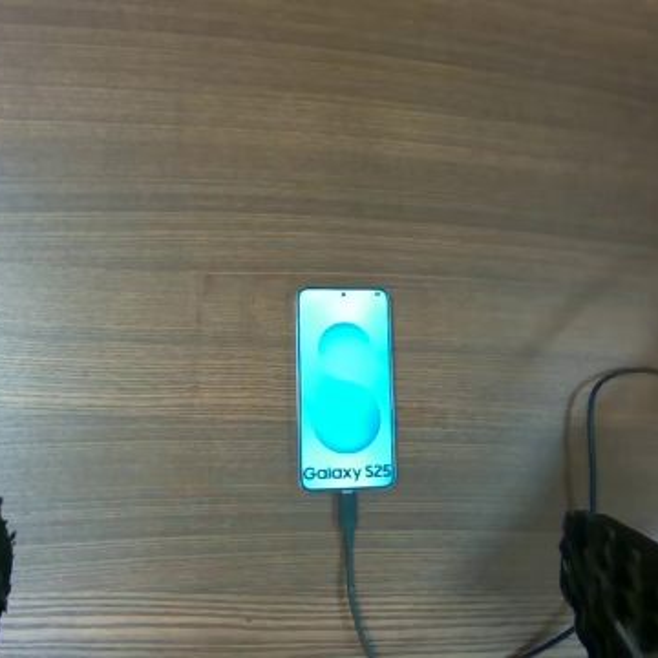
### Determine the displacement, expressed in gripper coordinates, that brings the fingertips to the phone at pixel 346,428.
right by 1.4 inches, down by 7.1 inches, forward by 11.1 inches

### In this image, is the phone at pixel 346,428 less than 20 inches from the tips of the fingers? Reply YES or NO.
YES

